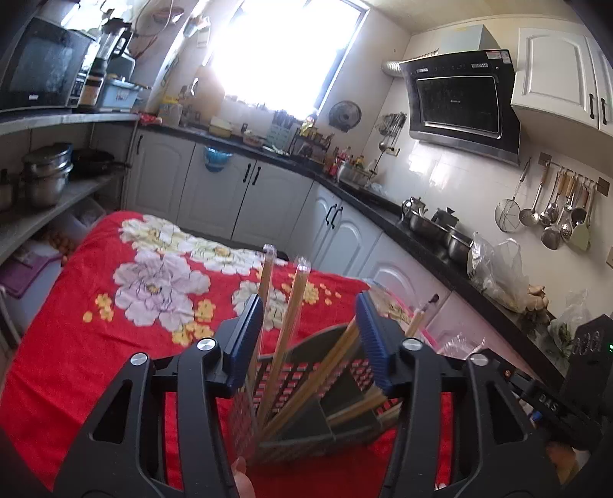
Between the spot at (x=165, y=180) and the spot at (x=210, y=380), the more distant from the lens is the spot at (x=165, y=180).
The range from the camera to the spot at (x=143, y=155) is 1.14 meters.
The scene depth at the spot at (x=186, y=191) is 1.35 meters.
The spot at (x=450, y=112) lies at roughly 1.05 meters from the camera.
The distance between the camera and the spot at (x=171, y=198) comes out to 1.34 meters.
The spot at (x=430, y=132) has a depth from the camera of 1.27 meters.
